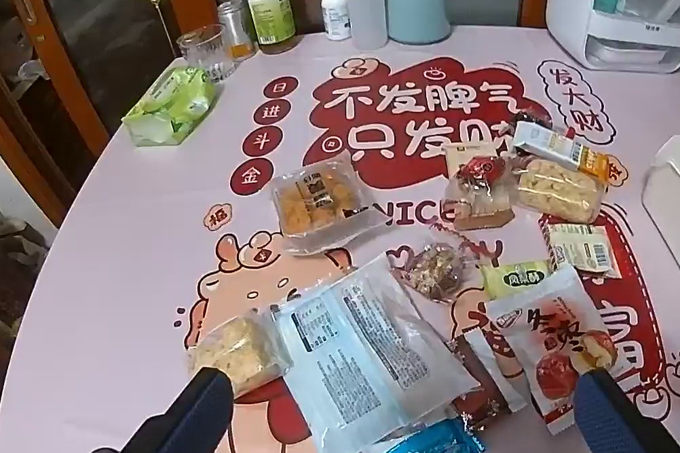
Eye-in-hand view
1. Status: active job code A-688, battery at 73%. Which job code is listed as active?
The active job code is A-688.
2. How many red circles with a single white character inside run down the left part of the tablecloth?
There are four of these red circles.
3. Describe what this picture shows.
Various packaged snacks lie on a table with a pink cartoon tablecloth, with bottles and other containers at the back and two dark gripper fingers at the bottom edge.
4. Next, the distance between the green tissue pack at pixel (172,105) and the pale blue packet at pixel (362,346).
approx 46.8 cm
